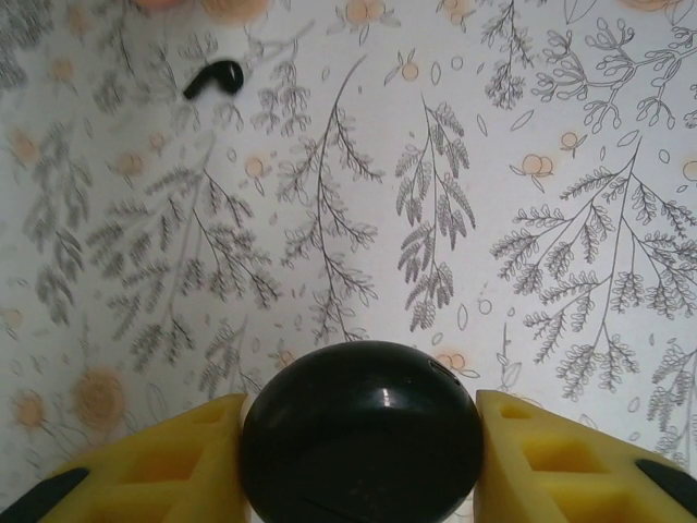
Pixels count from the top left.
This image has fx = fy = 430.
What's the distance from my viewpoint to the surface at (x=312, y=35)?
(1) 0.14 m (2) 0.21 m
2
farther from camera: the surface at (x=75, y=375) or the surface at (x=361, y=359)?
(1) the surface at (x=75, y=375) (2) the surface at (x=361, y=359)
1
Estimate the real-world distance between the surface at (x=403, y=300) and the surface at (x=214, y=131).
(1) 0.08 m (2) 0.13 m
2
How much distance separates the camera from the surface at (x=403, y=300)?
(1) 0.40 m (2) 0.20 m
2
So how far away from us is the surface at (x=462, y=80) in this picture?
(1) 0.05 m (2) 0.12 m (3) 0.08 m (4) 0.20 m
4
